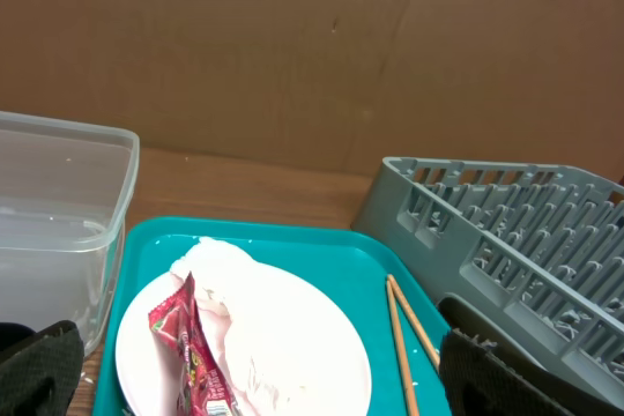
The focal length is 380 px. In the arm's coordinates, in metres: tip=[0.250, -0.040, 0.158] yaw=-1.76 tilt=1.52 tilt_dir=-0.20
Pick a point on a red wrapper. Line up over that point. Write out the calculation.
Red wrapper: at (207, 399)
Where the gripper would land: below the image
Offset right in the image ≈ -0.002 m
Offset up in the image ≈ 0.074 m
Image right, in the arm's axes = (cos(yaw), sin(yaw)) = (cos(-1.76), sin(-1.76)) = (-0.188, -0.982)
Image up, in the arm's axes = (-sin(yaw), cos(yaw)) = (0.982, -0.188)
Move = offset right · image right + offset up · image up = -0.002 · (-0.188, -0.982) + 0.074 · (0.982, -0.188) = (0.073, -0.012) m
New position = tip + move = (0.250, -0.040) + (0.073, -0.012) = (0.323, -0.052) m
Distance to move = √(0.073² + (-0.012)²) = 0.074 m
Lined up before the move (within 0.02 m)? 0.074 ≥ 0.02, so no
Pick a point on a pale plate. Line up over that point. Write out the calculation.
Pale plate: at (148, 364)
Where the gripper would land: below the image
Offset right in the image ≈ -0.044 m
Offset up in the image ≈ 0.107 m
Image right, in the arm's axes = (cos(yaw), sin(yaw)) = (cos(-1.76), sin(-1.76)) = (-0.188, -0.982)
Image up, in the arm's axes = (-sin(yaw), cos(yaw)) = (0.982, -0.188)
Move = offset right · image right + offset up · image up = -0.044 · (-0.188, -0.982) + 0.107 · (0.982, -0.188) = (0.113, 0.023) m
New position = tip + move = (0.250, -0.040) + (0.113, 0.023) = (0.363, -0.017) m
Distance to move = √(0.113² + 0.023²) = 0.115 m
Lined up before the move (within 0.02 m)? 0.115 ≥ 0.02, so no
